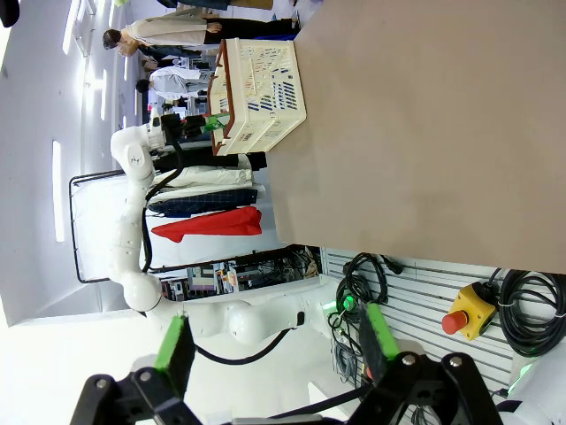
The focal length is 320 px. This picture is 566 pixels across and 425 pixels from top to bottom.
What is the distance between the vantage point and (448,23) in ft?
1.111

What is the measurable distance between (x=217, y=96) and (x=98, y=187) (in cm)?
198.4

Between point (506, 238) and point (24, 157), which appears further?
point (24, 157)

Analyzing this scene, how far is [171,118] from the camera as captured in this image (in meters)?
0.947

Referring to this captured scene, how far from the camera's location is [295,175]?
37.72 inches

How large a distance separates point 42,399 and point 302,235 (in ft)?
7.138

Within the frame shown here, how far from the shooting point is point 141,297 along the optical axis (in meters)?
0.855

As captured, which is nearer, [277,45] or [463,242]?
[463,242]

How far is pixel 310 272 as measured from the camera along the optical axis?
108.94 inches

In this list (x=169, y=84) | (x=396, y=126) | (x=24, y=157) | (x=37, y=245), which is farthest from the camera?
(x=169, y=84)

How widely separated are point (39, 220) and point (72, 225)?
398 mm

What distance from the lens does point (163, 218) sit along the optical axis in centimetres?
229.2

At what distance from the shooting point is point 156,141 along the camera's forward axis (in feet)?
3.049

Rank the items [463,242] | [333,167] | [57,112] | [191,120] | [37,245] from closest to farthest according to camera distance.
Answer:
[463,242]
[333,167]
[191,120]
[37,245]
[57,112]

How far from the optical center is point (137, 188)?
920 millimetres

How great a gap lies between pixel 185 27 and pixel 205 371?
2.702m

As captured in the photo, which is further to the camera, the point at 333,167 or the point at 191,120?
the point at 191,120

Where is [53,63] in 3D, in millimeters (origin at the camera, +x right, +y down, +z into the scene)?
(-2544, -1744, 2534)

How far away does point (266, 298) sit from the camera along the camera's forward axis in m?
2.050

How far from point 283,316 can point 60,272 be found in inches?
112.28

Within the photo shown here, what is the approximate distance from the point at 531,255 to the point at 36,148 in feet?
11.119

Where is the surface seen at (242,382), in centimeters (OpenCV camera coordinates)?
(-27.9, 113.1, 200.3)

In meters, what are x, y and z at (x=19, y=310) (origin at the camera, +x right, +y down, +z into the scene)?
(-1.977, 0.671, 1.708)
